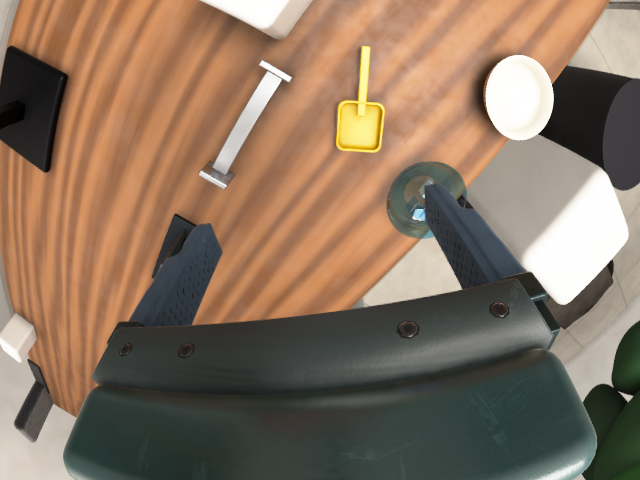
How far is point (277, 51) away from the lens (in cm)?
30.1

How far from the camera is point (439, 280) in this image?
1474mm

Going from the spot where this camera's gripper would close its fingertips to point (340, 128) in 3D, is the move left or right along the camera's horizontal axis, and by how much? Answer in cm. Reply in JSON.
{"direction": "right", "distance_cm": 2.7}

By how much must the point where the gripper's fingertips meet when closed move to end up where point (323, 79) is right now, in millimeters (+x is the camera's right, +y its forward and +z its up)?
(6, 168, 178)

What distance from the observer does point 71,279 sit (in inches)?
19.72

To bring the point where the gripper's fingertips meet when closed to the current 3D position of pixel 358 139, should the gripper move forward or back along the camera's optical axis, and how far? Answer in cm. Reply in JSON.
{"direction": "forward", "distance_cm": 20.5}

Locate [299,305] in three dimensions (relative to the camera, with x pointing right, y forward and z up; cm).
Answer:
(-3.5, 51.4, -11.3)

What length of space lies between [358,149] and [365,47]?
4.88 inches

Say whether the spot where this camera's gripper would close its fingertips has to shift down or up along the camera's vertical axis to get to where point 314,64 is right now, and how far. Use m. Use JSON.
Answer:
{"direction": "up", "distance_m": 0.193}

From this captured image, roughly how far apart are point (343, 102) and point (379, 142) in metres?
0.065

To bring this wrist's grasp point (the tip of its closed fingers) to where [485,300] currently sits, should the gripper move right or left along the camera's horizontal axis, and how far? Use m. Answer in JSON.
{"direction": "right", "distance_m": 0.038}

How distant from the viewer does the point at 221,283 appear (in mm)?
490

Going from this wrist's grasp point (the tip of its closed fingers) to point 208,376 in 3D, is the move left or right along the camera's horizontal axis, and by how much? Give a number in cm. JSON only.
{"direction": "left", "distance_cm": 2.2}

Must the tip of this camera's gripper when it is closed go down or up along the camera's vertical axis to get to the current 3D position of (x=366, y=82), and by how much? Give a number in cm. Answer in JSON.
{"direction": "up", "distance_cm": 16.9}

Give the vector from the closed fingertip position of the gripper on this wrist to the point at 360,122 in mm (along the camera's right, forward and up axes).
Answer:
(51, 193, 132)

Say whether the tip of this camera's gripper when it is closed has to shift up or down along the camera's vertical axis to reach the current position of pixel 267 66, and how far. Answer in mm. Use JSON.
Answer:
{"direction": "up", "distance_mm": 171}

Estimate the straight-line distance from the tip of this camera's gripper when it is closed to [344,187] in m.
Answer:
0.253

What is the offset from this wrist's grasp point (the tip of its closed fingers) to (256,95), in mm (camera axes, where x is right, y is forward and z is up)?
(-70, 158, 153)

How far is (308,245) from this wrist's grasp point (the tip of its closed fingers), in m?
0.295

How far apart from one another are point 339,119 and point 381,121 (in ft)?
0.164
